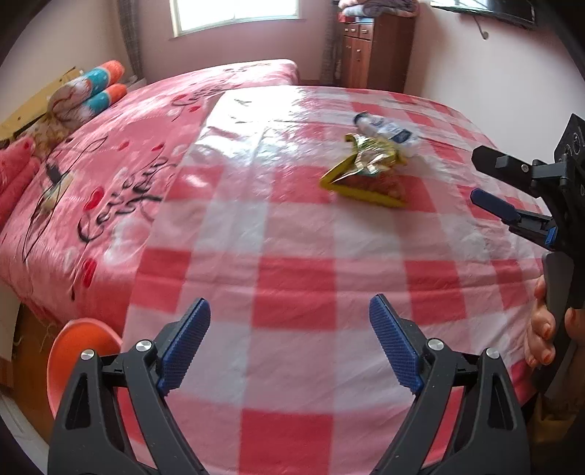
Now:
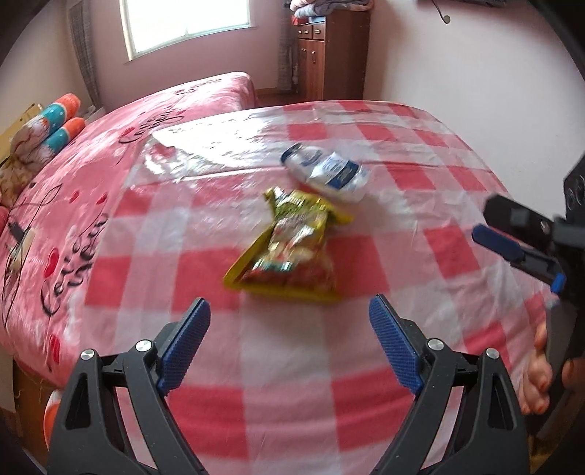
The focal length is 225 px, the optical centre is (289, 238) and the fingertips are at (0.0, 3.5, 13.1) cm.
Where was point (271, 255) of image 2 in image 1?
[359, 167]
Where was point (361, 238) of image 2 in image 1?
[413, 178]
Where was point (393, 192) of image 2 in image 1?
[435, 157]
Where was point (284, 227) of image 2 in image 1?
[366, 153]
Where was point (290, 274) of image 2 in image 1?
[373, 179]
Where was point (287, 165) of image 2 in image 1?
[358, 124]
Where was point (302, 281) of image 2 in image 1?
[381, 187]
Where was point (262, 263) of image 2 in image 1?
[352, 171]
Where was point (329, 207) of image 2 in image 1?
[396, 148]
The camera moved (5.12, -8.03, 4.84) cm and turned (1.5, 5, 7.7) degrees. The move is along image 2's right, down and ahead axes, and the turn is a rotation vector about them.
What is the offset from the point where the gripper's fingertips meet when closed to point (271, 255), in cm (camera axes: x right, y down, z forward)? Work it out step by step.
In image 1: (359, 167)
Lens distortion: too large to triangulate
Depth by eye: about 15.3 cm
Right of the camera = (x - centre x) * depth / focal length = (271 - 289) * 15.3 / 225 = -1.2 cm
Down from the camera = (y - centre y) * depth / focal length = (255 - 238) * 15.3 / 225 = 1.2 cm
From the fingertips = (right, down, depth) - fingertips = (-1.2, 1.2, 15.3) - (0.0, 3.5, 13.1) = (-1.2, -2.3, 2.2) cm
Would closing now pinch that exact spot? no
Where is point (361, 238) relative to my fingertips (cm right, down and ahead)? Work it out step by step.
In image 1: (413, 178)
Lens distortion: too large to triangulate
Depth by eye: about 18.7 cm
Right of the camera: about 6.2 cm
Down from the camera: about 0.0 cm
From the fingertips = (right, down, depth) - fingertips = (6.2, 0.0, 18.7) - (0.0, 3.5, 13.1) = (6.2, -3.5, 5.6) cm
Would closing now pinch that exact spot? no
